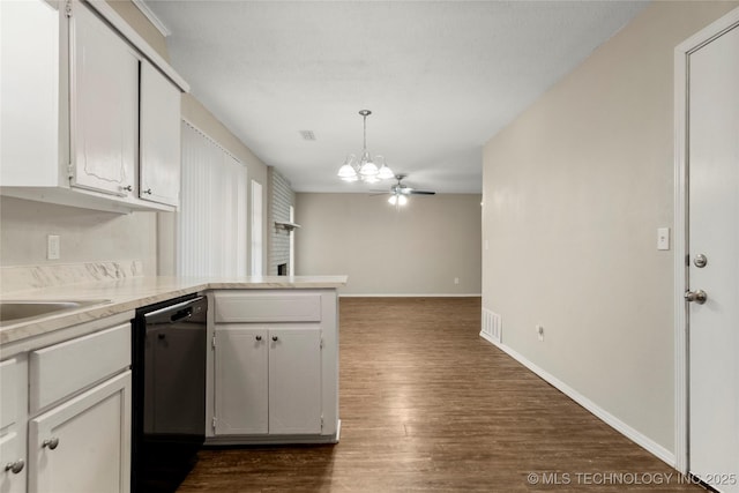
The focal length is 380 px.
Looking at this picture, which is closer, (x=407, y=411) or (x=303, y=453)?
(x=303, y=453)

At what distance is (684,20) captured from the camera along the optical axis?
6.32 ft

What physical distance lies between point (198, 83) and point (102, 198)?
1.88 meters

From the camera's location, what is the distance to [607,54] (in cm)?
252

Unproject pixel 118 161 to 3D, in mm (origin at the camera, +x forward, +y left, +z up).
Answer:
(1794, 1189, 404)

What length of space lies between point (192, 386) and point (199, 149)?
2.52 metres

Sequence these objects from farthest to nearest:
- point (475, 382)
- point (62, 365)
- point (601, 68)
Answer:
point (475, 382), point (601, 68), point (62, 365)

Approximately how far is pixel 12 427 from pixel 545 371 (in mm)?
3421

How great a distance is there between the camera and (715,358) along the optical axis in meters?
1.74

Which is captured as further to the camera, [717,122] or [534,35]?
[534,35]

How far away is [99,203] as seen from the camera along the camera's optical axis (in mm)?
1945

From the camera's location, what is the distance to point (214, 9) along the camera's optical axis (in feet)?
7.29

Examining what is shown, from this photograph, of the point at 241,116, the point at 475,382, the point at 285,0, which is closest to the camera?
the point at 285,0

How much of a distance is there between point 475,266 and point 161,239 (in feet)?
25.5

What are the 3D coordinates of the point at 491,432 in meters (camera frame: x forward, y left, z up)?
(2.32, -0.75, -1.14)

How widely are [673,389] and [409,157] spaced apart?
4464 millimetres

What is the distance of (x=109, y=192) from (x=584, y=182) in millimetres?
2958

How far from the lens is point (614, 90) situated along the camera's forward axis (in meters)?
2.45

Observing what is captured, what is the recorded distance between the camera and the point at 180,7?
2213mm

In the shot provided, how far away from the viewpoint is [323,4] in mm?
2164

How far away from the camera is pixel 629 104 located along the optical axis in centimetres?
231

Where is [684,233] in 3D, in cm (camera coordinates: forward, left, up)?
(189, -157, 6)

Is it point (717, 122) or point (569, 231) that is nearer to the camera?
point (717, 122)
